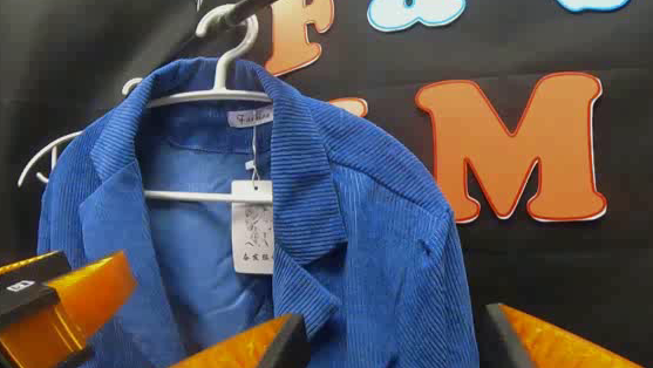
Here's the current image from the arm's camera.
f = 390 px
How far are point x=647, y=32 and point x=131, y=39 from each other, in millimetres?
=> 1313 millimetres.
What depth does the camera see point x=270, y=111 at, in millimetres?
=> 341 millimetres.
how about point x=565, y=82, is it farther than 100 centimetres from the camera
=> No.
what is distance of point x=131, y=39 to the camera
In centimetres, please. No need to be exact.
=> 94 centimetres.
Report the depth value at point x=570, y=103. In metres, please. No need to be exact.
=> 0.58 metres.
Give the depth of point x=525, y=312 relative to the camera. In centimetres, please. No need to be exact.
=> 67 centimetres.
